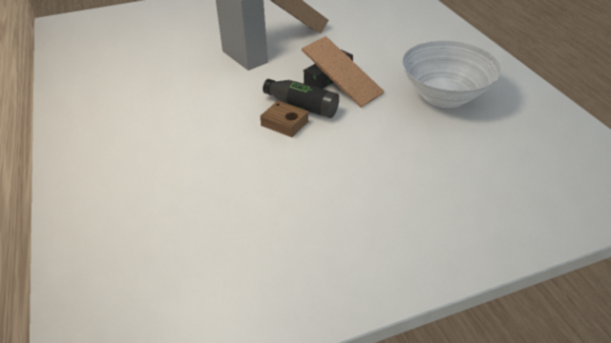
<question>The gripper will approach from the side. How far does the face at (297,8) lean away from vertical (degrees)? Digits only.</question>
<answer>0</answer>
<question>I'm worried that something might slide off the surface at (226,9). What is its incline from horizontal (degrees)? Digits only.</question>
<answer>90</answer>
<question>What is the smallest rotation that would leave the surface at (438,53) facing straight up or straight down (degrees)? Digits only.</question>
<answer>58</answer>
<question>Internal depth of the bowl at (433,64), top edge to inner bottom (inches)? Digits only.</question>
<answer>2.4</answer>
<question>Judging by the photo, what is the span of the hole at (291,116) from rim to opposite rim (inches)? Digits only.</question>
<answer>1.0</answer>
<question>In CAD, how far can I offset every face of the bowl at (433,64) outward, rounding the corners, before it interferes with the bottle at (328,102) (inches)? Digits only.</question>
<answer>5.1</answer>
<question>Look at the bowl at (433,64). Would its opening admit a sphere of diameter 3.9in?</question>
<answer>yes</answer>
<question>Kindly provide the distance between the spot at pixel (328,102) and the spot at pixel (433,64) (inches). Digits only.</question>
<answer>10.2</answer>
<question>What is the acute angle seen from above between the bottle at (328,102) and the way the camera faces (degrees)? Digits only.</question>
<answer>61</answer>
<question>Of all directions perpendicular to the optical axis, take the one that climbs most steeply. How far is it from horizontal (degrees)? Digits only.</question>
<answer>48</answer>
